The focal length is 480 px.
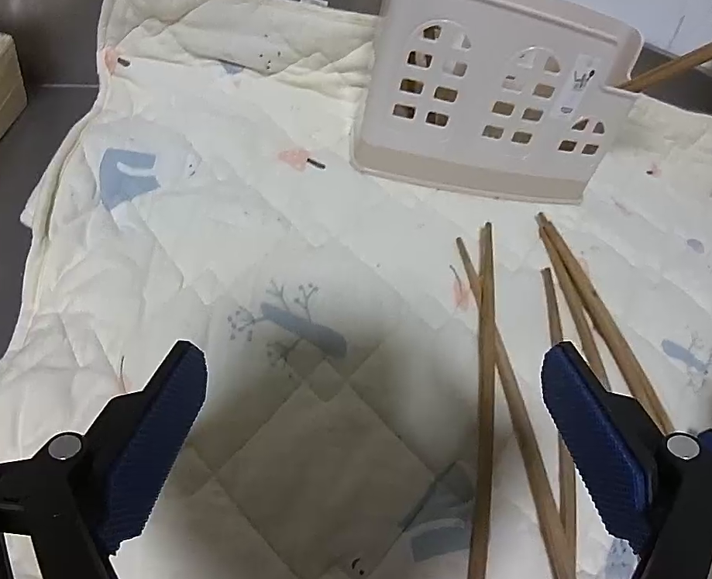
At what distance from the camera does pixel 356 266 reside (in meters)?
0.27

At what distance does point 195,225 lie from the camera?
264mm

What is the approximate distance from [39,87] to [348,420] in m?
0.39

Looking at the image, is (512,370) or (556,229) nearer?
(512,370)

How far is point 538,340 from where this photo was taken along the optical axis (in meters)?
0.26

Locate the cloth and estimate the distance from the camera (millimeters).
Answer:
[215, 215], 272 millimeters

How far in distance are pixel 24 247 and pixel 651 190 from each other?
0.52 meters

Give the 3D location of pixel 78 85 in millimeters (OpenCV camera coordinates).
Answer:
(-252, -171, 346)

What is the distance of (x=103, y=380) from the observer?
0.20 meters

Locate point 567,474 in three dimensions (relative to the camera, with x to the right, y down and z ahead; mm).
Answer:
(102, 95, 208)

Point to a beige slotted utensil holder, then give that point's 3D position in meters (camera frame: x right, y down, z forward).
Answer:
(494, 98), at (0.087, -0.118, 0.274)

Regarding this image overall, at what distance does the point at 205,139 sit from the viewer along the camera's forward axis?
0.31 metres

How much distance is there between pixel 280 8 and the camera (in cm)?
30.3

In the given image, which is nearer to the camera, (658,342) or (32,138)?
(658,342)

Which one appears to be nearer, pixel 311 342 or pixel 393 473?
pixel 393 473

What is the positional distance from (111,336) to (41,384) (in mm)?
44

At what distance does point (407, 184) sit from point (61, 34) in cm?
32.1

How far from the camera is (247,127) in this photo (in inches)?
12.72

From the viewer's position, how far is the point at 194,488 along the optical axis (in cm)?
17.8
